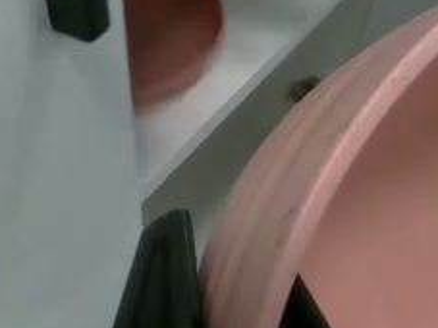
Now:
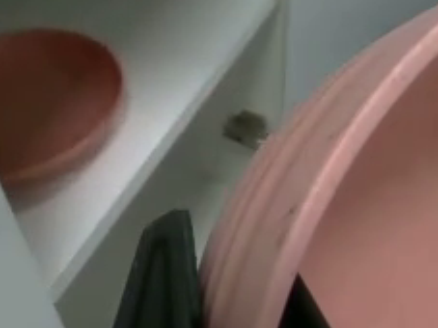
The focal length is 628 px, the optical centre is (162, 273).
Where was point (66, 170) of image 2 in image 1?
[160, 95]
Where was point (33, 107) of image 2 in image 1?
[136, 32]
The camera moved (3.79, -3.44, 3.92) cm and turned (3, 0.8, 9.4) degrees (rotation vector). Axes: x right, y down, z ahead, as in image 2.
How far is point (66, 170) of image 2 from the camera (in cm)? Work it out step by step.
Match in image 1: (160, 95)
Lens distortion: small
With the camera's turn undone = (160, 95) rotated by (-3, -0.8, -9.4) degrees = (125, 133)
Disparity in x = 125 - 66 = 59 px
Pixels from centre = 125 - 162 = -37 px
Depth = (focal length · move right - pixels from centre · move ahead) / disparity = (628 · 3.79 - (-37) · 3.92) / 59 = (2380.12 - (-145.04)) / 59 = 2525.16 / 59 = 42.8 cm
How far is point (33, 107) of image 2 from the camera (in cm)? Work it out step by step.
Match in image 1: (136, 32)
Lens distortion: small
With the camera's turn undone = (136, 32) rotated by (-3, -0.8, -9.4) degrees = (92, 77)
Disparity in x = 92 - 33 = 59 px
Pixels from centre = 92 - 162 = -70 px
Depth = (focal length · move right - pixels from centre · move ahead) / disparity = (628 · 3.79 - (-70) · 3.92) / 59 = (2380.12 - (-274.4)) / 59 = 2654.52 / 59 = 45.0 cm
